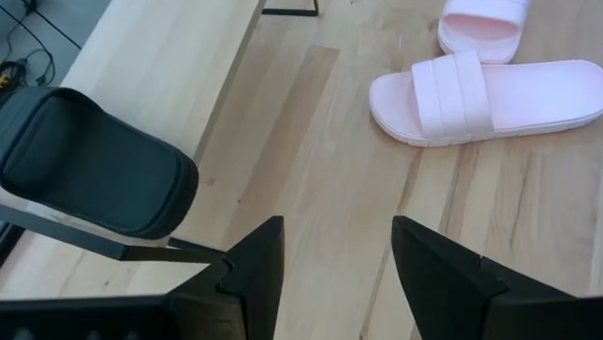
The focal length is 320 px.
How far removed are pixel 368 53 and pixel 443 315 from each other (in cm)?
44.8

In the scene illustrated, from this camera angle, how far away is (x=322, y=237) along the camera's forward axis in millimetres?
373

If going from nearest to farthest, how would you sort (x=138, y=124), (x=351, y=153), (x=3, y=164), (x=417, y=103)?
1. (x=3, y=164)
2. (x=138, y=124)
3. (x=417, y=103)
4. (x=351, y=153)

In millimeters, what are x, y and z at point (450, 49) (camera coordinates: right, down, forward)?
(195, -156, 410)

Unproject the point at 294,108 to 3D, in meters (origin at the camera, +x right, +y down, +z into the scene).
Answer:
(-0.010, -0.087, 0.453)

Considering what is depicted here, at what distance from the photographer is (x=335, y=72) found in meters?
0.464

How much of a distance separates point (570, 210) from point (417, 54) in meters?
0.267

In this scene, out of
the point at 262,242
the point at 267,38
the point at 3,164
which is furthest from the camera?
the point at 267,38

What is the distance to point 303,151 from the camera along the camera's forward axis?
0.423 metres

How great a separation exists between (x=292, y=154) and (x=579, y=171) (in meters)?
0.330

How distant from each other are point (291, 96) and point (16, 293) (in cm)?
45.7

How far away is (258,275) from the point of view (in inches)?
2.69

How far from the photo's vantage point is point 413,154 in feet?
1.279

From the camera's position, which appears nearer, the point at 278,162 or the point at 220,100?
the point at 220,100

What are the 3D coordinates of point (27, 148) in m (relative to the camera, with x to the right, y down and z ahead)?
(-0.212, -0.016, 0.249)

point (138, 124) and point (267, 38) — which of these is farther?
point (267, 38)

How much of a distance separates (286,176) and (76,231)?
0.234 m

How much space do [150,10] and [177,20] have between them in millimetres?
42

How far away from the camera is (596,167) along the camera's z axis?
34.2 cm

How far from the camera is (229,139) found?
452 millimetres

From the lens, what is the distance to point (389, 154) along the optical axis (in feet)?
1.302

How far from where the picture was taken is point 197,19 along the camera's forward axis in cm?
33.8

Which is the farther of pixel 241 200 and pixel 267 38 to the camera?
pixel 267 38
